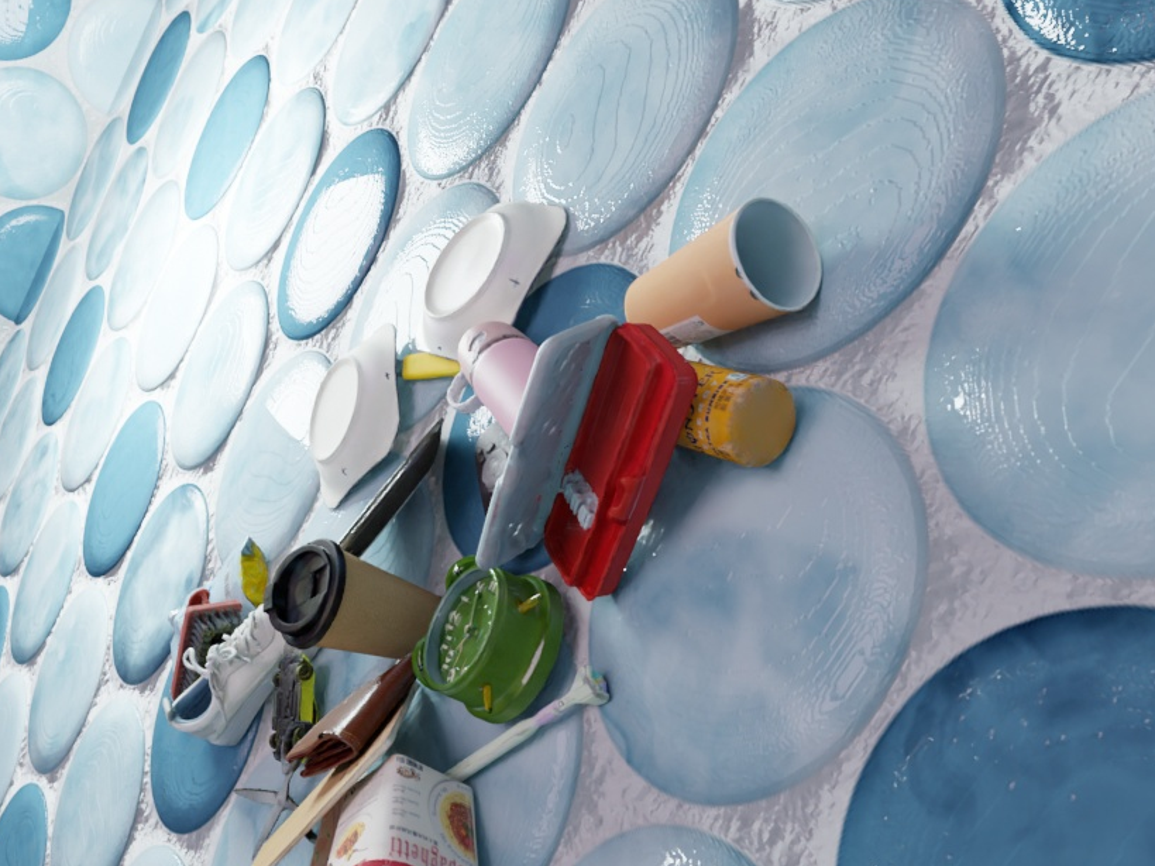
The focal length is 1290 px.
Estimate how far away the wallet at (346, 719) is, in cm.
107.6
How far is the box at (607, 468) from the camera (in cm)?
87.8
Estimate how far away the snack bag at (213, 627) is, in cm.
145.1
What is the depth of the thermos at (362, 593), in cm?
107.4
